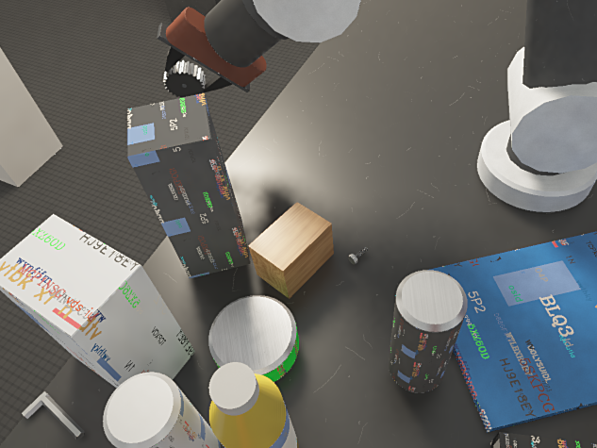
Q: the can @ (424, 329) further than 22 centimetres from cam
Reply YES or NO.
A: YES
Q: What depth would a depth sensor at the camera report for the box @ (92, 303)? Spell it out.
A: Thirty-six centimetres
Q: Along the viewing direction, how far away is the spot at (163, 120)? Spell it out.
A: Forty-four centimetres
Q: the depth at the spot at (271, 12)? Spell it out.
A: Forty-six centimetres
